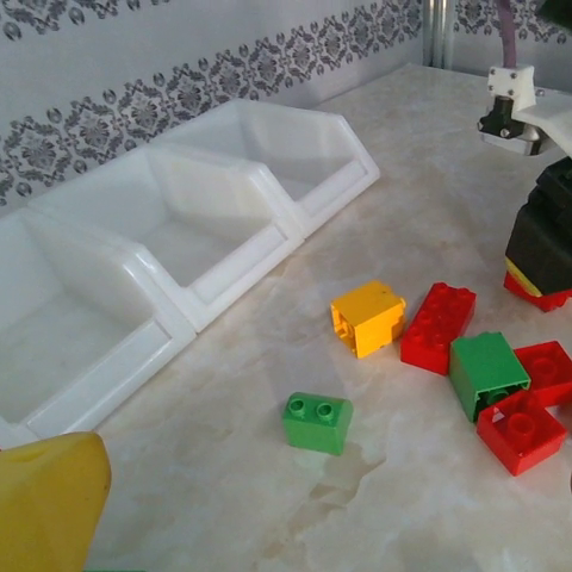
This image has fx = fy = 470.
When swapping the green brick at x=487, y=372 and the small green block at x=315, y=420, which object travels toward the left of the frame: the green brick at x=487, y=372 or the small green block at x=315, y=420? the green brick
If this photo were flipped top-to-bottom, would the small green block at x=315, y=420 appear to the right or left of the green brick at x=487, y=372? left
